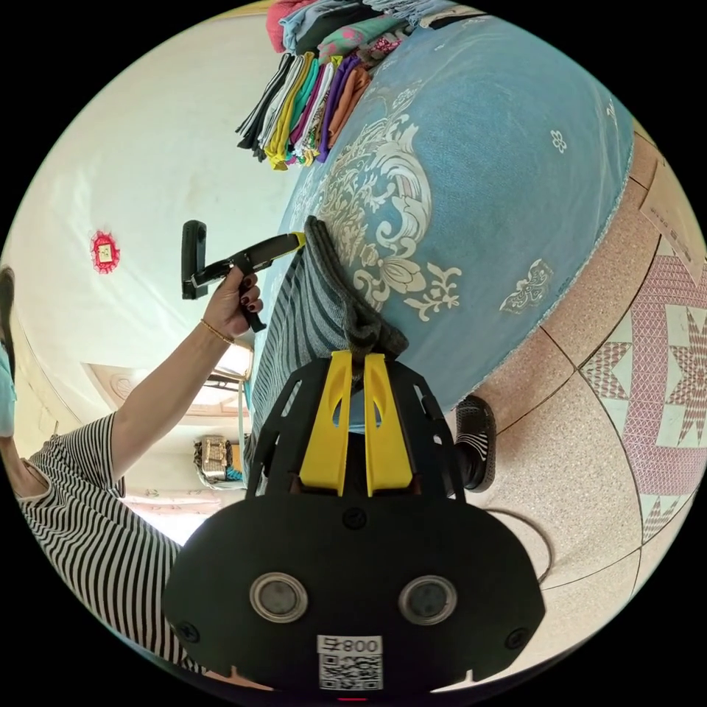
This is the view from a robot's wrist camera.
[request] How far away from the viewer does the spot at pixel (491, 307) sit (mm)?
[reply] Approx. 243 mm
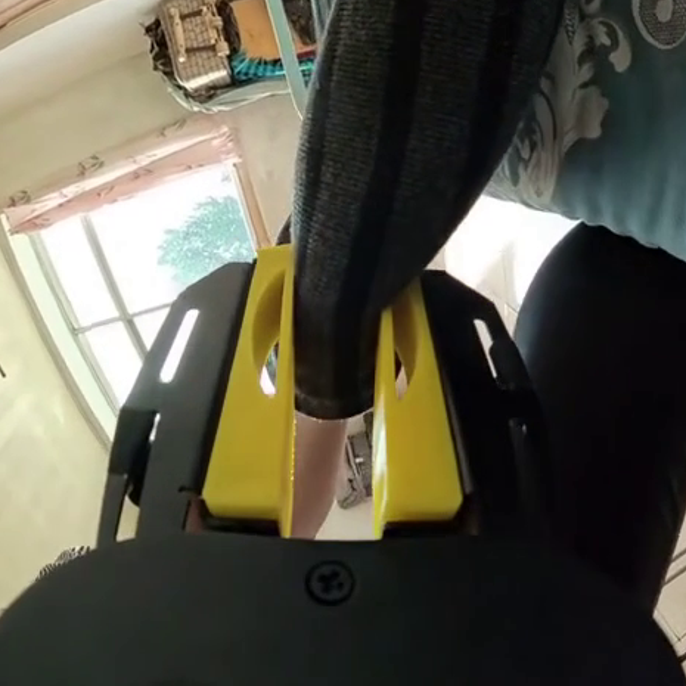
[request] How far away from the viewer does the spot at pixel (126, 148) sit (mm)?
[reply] Approx. 2802 mm
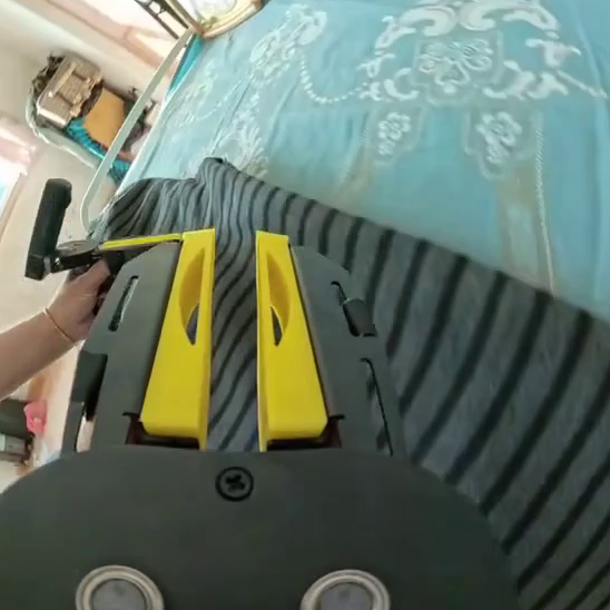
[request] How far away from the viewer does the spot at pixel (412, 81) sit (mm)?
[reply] Approx. 307 mm
